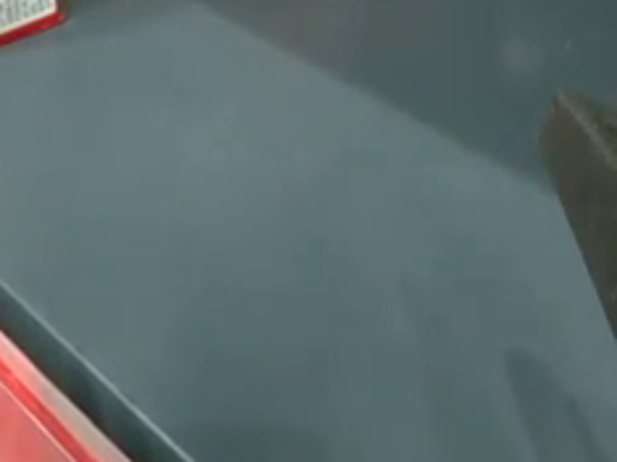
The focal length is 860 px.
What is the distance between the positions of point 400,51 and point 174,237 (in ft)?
0.40

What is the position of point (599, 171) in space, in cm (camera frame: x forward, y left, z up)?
(11.5, -3.6, 0.8)

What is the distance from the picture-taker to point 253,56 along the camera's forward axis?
0.30 metres

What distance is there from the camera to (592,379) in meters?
0.24

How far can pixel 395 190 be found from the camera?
270 mm

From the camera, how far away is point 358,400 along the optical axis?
0.22 metres

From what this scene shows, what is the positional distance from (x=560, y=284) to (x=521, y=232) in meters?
0.02

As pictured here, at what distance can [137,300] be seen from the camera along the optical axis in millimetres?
230

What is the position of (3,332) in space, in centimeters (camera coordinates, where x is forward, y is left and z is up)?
(22.7, 8.3, -2.8)

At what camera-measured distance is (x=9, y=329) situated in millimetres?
228

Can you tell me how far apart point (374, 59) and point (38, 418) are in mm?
172

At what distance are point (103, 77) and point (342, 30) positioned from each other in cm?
9.2

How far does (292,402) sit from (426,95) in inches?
5.06

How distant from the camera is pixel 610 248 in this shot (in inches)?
4.52

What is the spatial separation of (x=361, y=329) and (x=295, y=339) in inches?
0.71

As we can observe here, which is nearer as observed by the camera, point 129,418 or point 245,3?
point 129,418

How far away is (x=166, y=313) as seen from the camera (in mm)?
228

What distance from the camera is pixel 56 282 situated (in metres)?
0.23

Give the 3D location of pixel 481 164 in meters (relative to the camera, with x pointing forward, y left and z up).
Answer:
(0.282, -0.053, 0.022)
